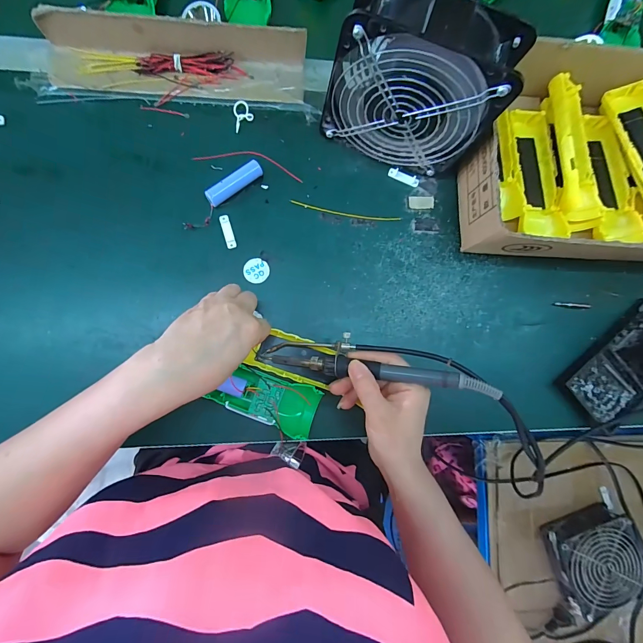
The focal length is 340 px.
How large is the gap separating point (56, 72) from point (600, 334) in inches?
26.94

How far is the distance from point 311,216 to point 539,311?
0.29m

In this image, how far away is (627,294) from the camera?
0.43 meters

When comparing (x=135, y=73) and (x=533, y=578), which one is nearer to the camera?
(x=135, y=73)

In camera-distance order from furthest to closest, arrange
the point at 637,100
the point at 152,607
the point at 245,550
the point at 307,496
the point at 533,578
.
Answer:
the point at 533,578 > the point at 637,100 > the point at 307,496 > the point at 245,550 > the point at 152,607

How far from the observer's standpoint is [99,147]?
1.160 feet

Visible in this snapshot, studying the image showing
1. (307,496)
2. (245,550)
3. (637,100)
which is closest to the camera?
(245,550)

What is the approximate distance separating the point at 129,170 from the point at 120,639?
0.39m

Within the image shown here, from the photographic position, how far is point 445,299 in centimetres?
39.6

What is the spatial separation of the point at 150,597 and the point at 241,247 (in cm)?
29.4

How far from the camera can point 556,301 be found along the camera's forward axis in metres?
0.41

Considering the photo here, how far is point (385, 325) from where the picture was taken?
382mm

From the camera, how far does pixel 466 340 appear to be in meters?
0.40

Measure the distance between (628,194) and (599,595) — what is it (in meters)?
0.58

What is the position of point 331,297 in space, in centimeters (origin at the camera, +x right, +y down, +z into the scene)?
(1.0, -2.8, 37.4)

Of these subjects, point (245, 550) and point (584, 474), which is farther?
point (584, 474)

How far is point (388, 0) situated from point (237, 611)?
0.43 meters

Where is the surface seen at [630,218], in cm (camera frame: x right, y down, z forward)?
(35.2, -12.0, 40.5)

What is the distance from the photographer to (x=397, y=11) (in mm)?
276

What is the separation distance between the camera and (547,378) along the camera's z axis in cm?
40.6

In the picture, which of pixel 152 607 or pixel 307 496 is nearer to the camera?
pixel 152 607

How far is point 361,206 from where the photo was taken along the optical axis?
0.40 m

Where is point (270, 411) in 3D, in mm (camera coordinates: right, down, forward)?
(-51, 86, 330)
